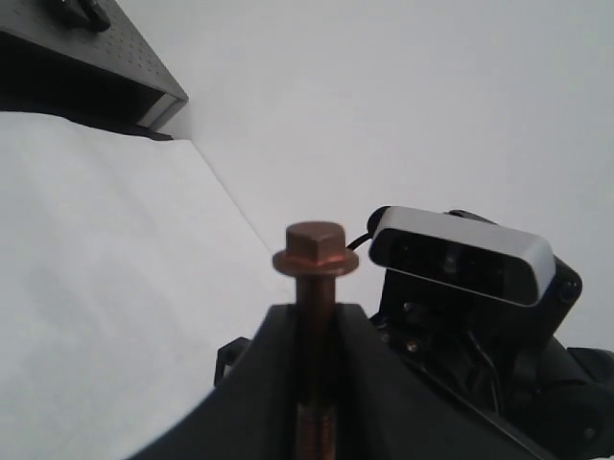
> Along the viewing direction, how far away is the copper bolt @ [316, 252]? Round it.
10cm
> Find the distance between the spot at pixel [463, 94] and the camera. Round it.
70cm
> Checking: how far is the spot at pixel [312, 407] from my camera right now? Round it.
11cm
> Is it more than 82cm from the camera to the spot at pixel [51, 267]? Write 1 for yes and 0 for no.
0
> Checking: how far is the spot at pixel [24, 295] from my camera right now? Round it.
35cm
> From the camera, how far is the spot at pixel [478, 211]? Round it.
70cm
